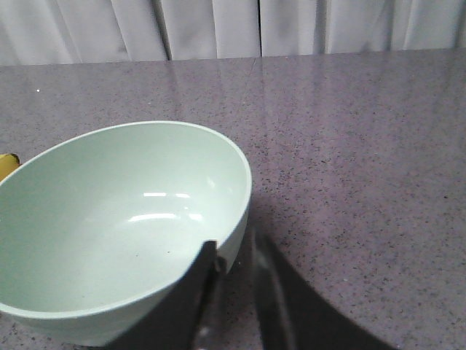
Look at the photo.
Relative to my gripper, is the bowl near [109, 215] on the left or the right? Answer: Horizontally, the bowl near [109, 215] is offset from the gripper to the left.
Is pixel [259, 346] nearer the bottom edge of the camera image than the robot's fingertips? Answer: Yes.
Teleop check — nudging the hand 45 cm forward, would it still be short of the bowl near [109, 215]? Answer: No
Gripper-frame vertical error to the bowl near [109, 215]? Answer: The up/down offset of the bowl near [109, 215] from the tool axis, in the end effector's frame, is 9.3 cm down.
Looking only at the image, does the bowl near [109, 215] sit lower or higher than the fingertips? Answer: The bowl near [109, 215] is higher in the image.
